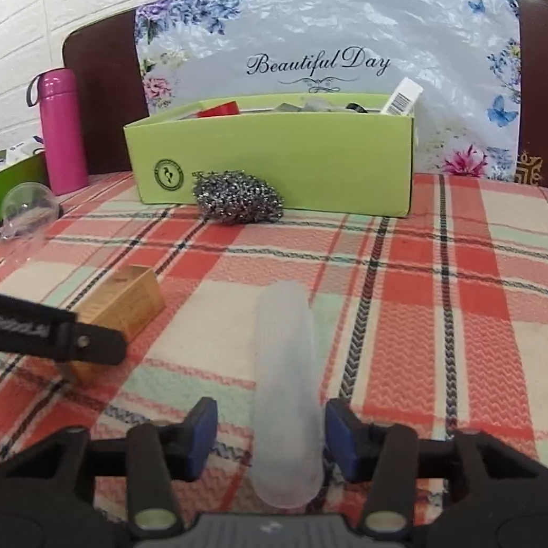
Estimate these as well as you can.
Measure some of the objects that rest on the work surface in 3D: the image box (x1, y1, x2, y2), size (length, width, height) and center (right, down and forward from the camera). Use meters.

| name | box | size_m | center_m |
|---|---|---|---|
| white translucent tube | [250, 281, 324, 508] | [0.140, 0.030, 0.021] | [0.005, 0.044, 0.179] |

